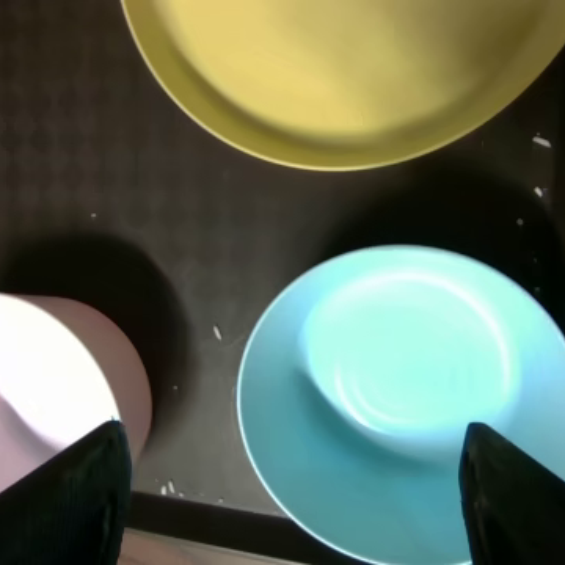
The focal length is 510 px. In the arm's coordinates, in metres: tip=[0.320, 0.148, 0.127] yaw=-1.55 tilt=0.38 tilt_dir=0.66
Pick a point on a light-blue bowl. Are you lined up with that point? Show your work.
Light-blue bowl: pixel (407, 347)
Where the gripper would land: (361, 325)
Offset right in the picture ≈ 0.020 m
Offset up in the picture ≈ -0.008 m
Picture right, in the arm's axes = (cos(yaw), sin(yaw)) = (cos(-1.55), sin(-1.55)) = (0.021, -1.000)
Picture up, in the arm's axes = (-sin(yaw), cos(yaw)) = (1.000, 0.021)
Move = offset right · picture right + offset up · picture up = 0.020 · (0.021, -1.000) + (-0.008) · (1.000, 0.021) = (-0.008, -0.020) m
New position = tip + move = (0.320, 0.148) + (-0.008, -0.020) = (0.312, 0.128) m
Distance to move = √((-0.008)² + (-0.020)²) = 0.022 m
Lined up (within 0.02 m)? 0.022 ≥ 0.02, so no
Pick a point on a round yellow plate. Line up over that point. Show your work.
Round yellow plate: pixel (336, 85)
Where the gripper would land: (361, 325)
Offset right in the picture ≈ -0.013 m
Offset up in the picture ≈ 0.100 m
Picture right, in the arm's axes = (cos(yaw), sin(yaw)) = (cos(-1.55), sin(-1.55)) = (0.021, -1.000)
Picture up, in the arm's axes = (-sin(yaw), cos(yaw)) = (1.000, 0.021)
Move = offset right · picture right + offset up · picture up = -0.013 · (0.021, -1.000) + 0.100 · (1.000, 0.021) = (0.100, 0.015) m
New position = tip + move = (0.320, 0.148) + (0.100, 0.015) = (0.420, 0.163) m
Distance to move = √(0.100² + 0.015²) = 0.101 m
Already lined up (within 0.02 m)? 0.101 ≥ 0.02, so no
